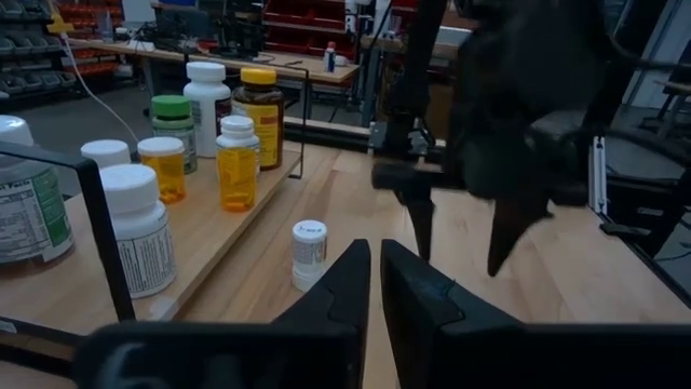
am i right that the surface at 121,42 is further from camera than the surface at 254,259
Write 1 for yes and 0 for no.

1

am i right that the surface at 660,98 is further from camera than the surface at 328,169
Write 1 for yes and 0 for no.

1

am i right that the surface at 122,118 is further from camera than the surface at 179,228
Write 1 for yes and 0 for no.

1

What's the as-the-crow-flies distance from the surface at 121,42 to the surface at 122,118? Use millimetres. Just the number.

926

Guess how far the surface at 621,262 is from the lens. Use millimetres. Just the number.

477

